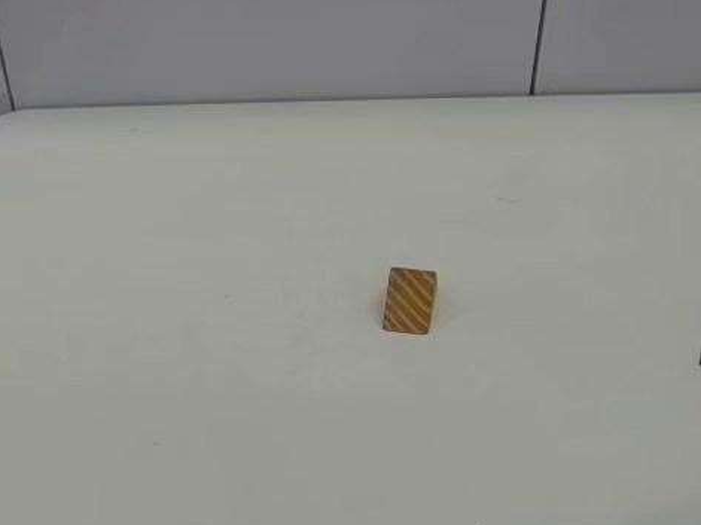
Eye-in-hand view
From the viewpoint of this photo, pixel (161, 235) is 23 in away.
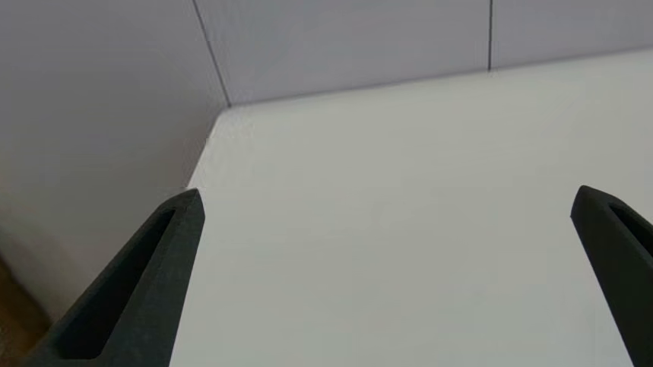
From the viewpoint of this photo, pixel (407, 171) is 22 in away.
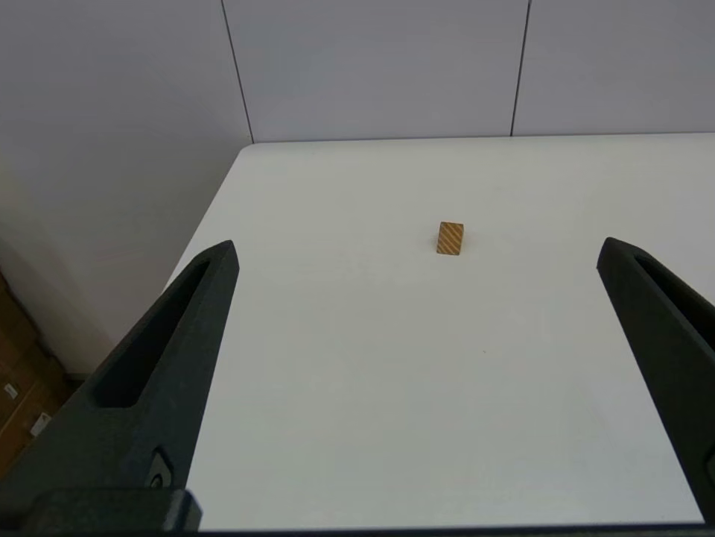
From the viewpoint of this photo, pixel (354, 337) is 17 in away.
